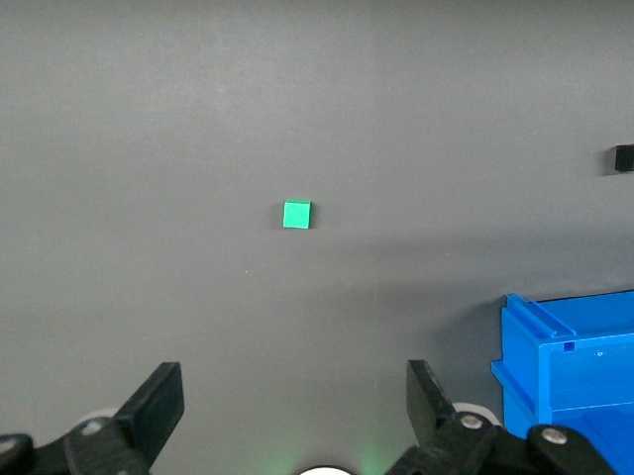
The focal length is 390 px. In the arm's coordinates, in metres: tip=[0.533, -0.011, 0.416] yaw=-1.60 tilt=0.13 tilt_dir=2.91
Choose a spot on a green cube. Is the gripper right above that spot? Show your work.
Green cube: pixel (295, 208)
Spot straight below the gripper: (320, 223)
Error right in the picture ≈ -0.033 m
Error up in the picture ≈ 0.027 m
Picture right, in the arm's axes = (cos(yaw), sin(yaw)) = (cos(-1.60), sin(-1.60)) = (-0.029, -1.000)
Picture up, in the arm's axes = (-sin(yaw), cos(yaw)) = (1.000, -0.029)
Move = error right * picture right + error up * picture up = -0.033 * (-0.029, -1.000) + 0.027 * (1.000, -0.029) = (0.028, 0.032) m
Goal = tip + move = (0.533, -0.011) + (0.028, 0.032) = (0.561, 0.021) m
Length of the move = sqrt(0.028^2 + 0.032^2) = 0.043 m
Lined up (within 0.02 m)? 0.043 >= 0.02, so no
